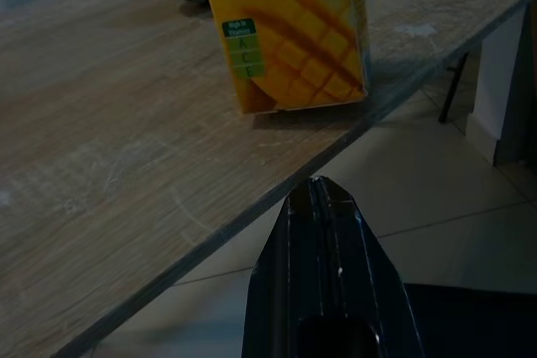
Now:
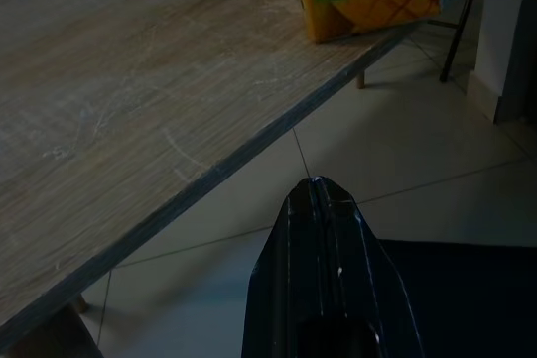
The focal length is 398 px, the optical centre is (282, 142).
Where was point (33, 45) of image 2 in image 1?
[48, 91]
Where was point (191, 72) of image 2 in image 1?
[198, 130]
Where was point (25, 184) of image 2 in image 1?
[37, 239]
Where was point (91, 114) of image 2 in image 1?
[102, 168]
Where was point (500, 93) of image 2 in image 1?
[499, 136]
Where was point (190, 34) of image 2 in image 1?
[198, 89]
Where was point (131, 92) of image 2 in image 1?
[141, 147]
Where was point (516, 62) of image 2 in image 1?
[514, 107]
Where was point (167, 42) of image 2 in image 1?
[176, 96]
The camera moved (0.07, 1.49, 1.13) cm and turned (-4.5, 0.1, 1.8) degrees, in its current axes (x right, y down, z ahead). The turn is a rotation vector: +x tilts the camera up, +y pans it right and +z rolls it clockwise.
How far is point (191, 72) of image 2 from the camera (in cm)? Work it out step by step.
Match in image 1: (198, 130)
Lens distortion: small
Corrected for the turn = (198, 130) rotated by (4.5, -0.1, -1.8) degrees = (196, 101)
Shift in y = 101 - 72 = 29 px
Pixels from centre = 101 - 142 = -41 px
Depth = (focal length · move down - pixels from centre · move ahead) / shift = (398 · 1.49 - (-41) · 1.13) / 29 = (593.02 - (-46.33)) / 29 = 639.35 / 29 = 22.0 cm
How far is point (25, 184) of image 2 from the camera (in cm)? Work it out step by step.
Match in image 1: (37, 239)
Lens distortion: small
Corrected for the turn = (37, 239) rotated by (4.5, -0.1, -1.8) degrees = (43, 214)
Shift in y = 214 - 184 = 30 px
Pixels from centre = 214 - 142 = 72 px
Depth = (focal length · move down - pixels from centre · move ahead) / shift = (398 · 1.49 - 72 · 1.13) / 30 = (593.02 - 81.36) / 30 = 511.66 / 30 = 17.1 cm
